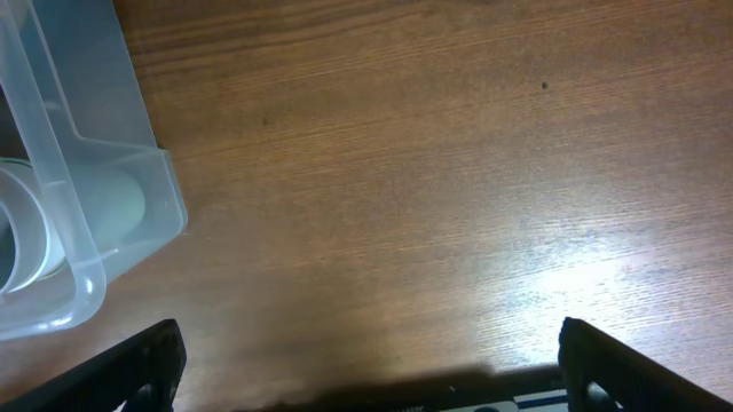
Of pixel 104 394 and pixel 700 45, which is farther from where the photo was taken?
pixel 700 45

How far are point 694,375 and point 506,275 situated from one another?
194 mm

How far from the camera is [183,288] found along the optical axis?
0.331 metres

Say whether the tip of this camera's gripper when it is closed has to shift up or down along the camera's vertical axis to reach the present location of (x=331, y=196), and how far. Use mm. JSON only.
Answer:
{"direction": "up", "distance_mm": 42}

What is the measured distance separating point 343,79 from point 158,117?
0.156 meters

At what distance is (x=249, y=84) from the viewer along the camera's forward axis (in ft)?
0.977

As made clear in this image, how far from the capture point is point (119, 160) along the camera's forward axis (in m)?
0.302

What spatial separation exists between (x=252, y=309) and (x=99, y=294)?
164 mm

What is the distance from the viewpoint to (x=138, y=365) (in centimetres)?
7.8

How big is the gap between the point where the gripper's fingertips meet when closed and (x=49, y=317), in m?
0.181

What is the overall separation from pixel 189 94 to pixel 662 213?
400 millimetres

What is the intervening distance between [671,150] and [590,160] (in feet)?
0.210

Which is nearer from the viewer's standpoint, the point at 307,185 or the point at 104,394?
the point at 104,394

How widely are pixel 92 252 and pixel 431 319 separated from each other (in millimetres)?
254

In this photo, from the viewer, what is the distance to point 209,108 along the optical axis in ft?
0.991

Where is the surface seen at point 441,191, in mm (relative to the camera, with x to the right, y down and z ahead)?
(64, -11, 307)

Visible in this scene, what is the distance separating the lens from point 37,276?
0.195 meters

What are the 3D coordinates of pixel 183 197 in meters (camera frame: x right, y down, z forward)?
(-0.153, -0.007, 0.316)

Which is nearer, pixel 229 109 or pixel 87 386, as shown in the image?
pixel 87 386

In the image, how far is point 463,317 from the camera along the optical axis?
325 mm

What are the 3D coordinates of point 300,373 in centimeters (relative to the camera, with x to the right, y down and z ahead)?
(-5.8, 15.5, 34.1)

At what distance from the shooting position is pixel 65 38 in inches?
11.60

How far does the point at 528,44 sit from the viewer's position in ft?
0.933

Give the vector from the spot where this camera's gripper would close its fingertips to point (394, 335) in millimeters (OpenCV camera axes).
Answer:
(28, 82, 236)

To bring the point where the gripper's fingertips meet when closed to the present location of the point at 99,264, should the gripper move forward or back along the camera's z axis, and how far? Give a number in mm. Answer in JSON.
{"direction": "forward", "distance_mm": 84}
